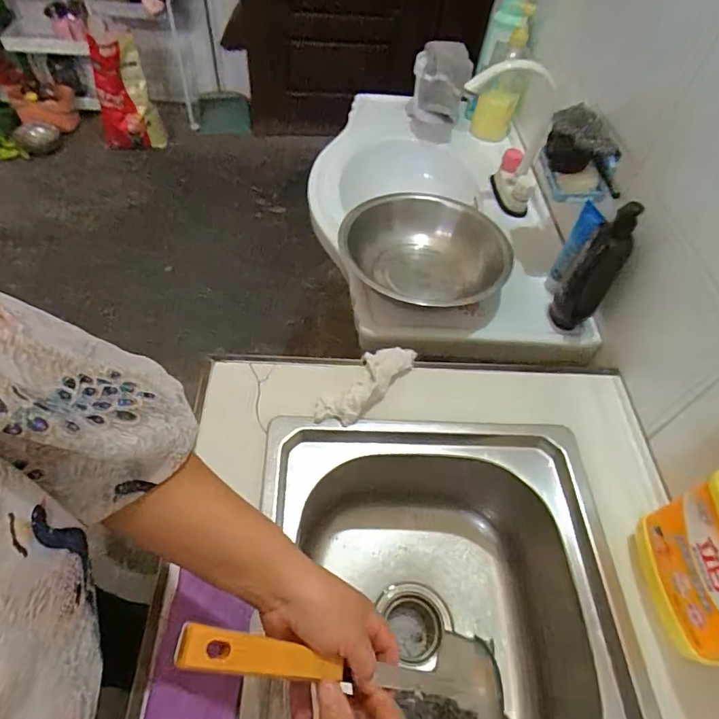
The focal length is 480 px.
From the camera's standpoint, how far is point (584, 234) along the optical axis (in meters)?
0.724

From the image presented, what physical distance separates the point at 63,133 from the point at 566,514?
2603mm

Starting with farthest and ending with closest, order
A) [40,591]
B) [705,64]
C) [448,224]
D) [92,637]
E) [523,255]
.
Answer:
[523,255] > [448,224] > [705,64] > [92,637] > [40,591]

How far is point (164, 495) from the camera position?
0.353 meters

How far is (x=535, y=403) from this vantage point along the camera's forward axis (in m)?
0.704

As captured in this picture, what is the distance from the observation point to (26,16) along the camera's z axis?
6.623ft

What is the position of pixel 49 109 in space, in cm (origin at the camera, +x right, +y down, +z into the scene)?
(-141.1, -113.9, 218.1)

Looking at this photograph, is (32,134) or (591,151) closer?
(591,151)

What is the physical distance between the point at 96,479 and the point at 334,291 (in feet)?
5.366

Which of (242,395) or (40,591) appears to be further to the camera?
(242,395)

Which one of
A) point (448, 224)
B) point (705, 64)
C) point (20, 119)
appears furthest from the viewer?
point (20, 119)

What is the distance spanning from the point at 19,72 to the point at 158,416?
2639mm

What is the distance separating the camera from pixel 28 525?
0.259 m

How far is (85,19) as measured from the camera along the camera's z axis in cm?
197.9

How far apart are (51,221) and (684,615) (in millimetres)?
2546

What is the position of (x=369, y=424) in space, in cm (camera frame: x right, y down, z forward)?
(1.3, 8.4, 62.3)

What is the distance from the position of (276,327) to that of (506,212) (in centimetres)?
134.9

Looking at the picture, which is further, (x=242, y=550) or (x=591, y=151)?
(x=591, y=151)

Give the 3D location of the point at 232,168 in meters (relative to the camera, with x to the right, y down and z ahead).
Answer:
(-0.570, -0.852, 2.144)

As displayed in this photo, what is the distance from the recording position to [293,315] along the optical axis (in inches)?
80.78

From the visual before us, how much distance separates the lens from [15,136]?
2.200 meters

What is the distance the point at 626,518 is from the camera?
25.78 inches

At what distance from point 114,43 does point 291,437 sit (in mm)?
2031
